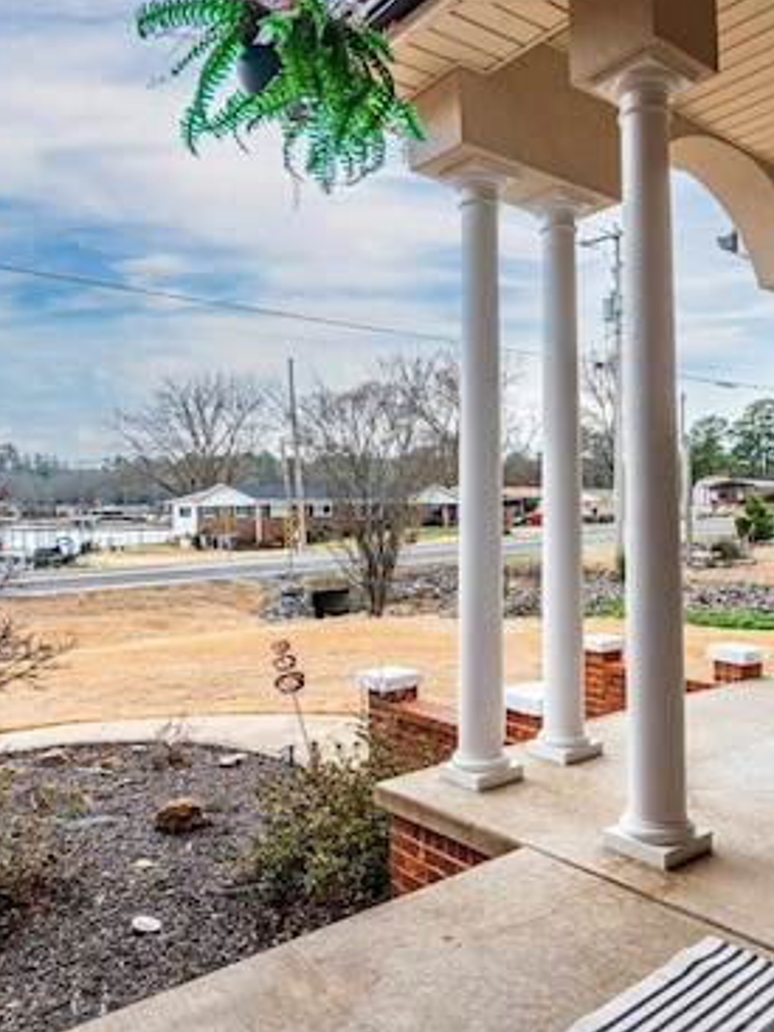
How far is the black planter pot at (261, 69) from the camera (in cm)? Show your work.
Edges: (250, 35), (250, 95)
Real span ≈ 17.5 cm
Apparent span = 95 − 35 = 60 px
Focal length ≈ 800 px
Distance from the camera = focal length × real span / apparent span = 800 × 17.5 / 60 = 233.3 cm
